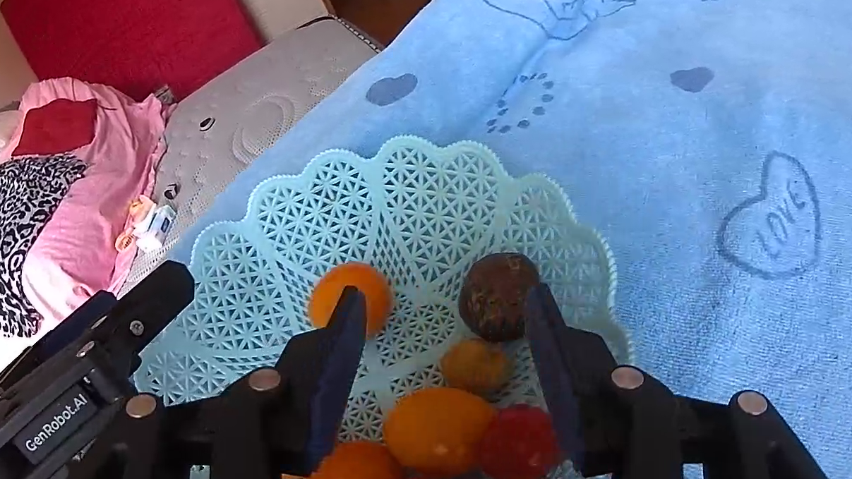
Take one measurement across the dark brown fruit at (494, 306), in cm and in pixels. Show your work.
Real size: about 3.8 cm
Edge pixels: (485, 339), (509, 252)
Apparent size = sqrt((509 - 485)^2 + (339 - 252)^2) = 90 px
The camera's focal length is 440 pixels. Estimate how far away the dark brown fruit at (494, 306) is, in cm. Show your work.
Depth = focal length * real size / apparent size = 440 * 3.8 / 90 = 18.6 cm
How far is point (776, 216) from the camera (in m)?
0.171
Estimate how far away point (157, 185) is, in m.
1.384
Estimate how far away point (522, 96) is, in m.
0.296
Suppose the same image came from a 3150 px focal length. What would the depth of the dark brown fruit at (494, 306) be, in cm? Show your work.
Depth = focal length * real size / apparent size = 3150 * 3.8 / 90 = 133.0 cm
